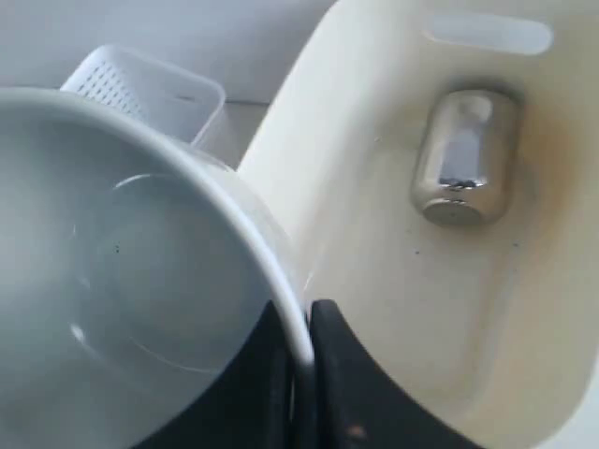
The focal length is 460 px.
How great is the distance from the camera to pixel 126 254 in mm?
146

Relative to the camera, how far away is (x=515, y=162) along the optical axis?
1.047 ft

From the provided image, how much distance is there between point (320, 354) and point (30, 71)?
54.0 centimetres

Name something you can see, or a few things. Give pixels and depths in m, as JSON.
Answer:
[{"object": "shiny steel cup", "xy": [460, 159], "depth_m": 0.313}]

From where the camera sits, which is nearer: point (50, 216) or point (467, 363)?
point (50, 216)

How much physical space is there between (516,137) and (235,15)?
22.3 centimetres

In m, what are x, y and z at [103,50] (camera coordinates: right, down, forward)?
(-0.167, -0.134, 0.402)

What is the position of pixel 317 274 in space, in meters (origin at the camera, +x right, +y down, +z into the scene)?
(0.015, 0.052, 0.354)

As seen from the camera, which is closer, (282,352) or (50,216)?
(282,352)

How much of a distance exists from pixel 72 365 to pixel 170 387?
1.23 inches

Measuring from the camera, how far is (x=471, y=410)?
29.2 centimetres

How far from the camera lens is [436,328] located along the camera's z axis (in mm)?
317

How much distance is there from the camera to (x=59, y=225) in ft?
0.467

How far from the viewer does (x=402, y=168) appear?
1.233 ft

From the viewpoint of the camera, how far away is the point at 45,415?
0.455ft

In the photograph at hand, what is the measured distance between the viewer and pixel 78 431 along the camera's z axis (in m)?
0.140

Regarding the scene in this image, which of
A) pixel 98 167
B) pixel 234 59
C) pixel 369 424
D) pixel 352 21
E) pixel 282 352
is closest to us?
pixel 369 424

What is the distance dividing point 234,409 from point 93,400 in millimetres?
97
